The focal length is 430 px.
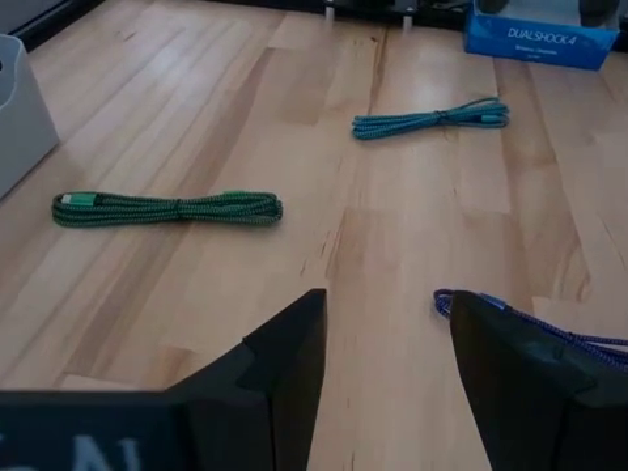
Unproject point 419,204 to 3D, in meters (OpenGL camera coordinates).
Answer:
(0.088, 0.025, -0.346)

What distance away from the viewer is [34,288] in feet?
0.969

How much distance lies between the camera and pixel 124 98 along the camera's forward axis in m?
0.453

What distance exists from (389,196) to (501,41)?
0.323 meters

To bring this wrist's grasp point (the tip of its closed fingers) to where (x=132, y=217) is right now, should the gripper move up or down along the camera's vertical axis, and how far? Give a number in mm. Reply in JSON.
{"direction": "up", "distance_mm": 34}

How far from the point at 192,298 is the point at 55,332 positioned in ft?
0.266

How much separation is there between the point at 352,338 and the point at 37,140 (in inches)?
12.19

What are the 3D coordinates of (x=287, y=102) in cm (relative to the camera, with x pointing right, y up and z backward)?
(-2.7, 13.9, -45.1)

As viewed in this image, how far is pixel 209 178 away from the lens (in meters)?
0.369

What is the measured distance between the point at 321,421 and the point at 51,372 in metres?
0.157

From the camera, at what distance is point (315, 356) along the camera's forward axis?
0.295 ft

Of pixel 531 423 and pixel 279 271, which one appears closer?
pixel 531 423

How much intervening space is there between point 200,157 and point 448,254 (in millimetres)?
231

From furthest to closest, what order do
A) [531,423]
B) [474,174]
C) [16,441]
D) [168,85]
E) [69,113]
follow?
[168,85] → [69,113] → [474,174] → [531,423] → [16,441]

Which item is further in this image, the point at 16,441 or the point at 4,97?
the point at 4,97

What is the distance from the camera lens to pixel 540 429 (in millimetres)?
62

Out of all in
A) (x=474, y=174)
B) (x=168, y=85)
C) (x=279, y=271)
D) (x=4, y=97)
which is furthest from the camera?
(x=168, y=85)

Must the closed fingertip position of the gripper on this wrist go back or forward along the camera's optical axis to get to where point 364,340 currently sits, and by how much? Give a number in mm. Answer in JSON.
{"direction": "forward", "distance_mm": 157}

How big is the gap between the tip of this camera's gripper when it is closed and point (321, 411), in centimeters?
15.1

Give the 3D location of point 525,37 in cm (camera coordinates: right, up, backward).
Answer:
(26.5, 24.9, -50.7)

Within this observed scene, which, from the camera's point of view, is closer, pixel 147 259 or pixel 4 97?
pixel 147 259

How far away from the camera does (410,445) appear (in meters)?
0.222

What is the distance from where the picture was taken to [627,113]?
44.3 centimetres

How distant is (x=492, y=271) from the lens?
0.298 metres

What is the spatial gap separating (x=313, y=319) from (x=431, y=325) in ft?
0.670

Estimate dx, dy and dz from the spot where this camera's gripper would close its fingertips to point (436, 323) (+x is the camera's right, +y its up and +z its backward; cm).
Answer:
(5.9, -3.8, -16.4)

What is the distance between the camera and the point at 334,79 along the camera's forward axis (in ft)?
1.590
